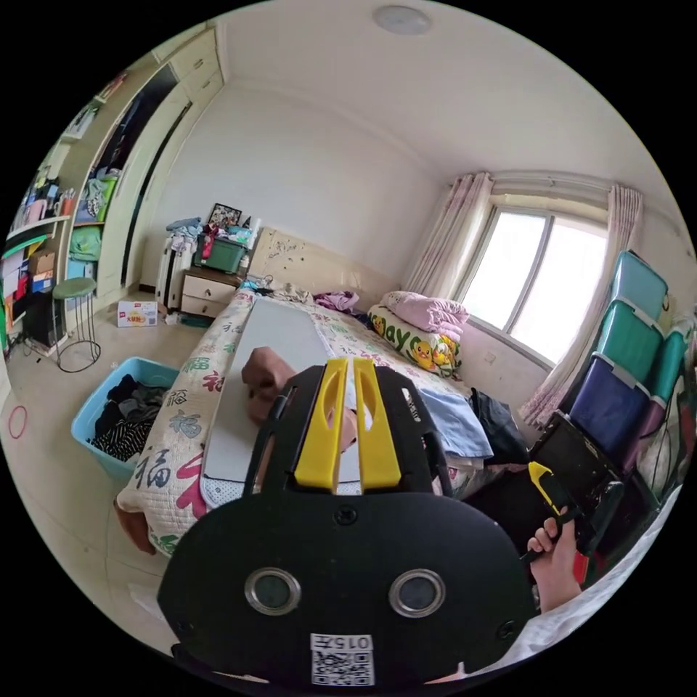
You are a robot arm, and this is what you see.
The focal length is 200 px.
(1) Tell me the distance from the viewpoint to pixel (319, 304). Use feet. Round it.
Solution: 7 ft
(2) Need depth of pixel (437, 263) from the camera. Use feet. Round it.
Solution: 7 ft
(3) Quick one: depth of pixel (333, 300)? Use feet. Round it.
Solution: 8 ft
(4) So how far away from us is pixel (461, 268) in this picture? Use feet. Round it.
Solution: 7 ft
